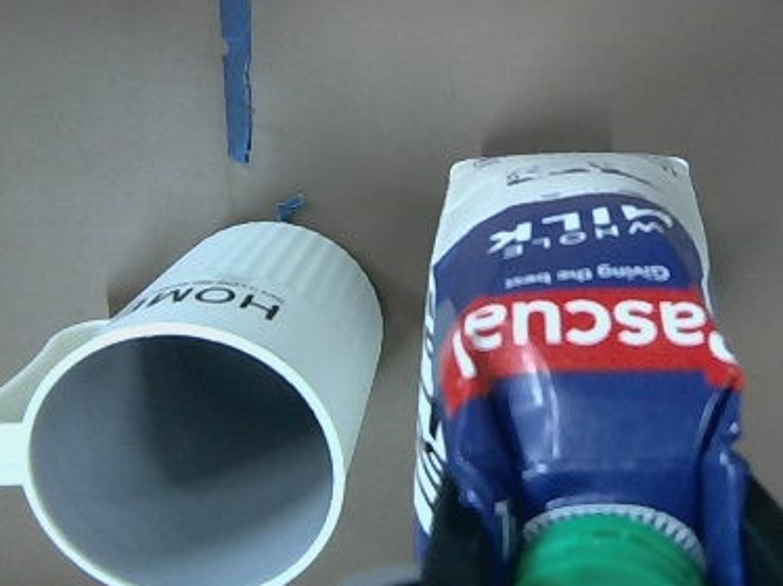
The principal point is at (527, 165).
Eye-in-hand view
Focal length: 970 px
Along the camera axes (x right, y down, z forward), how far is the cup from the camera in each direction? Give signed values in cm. -11.4, 8.8, 31.6
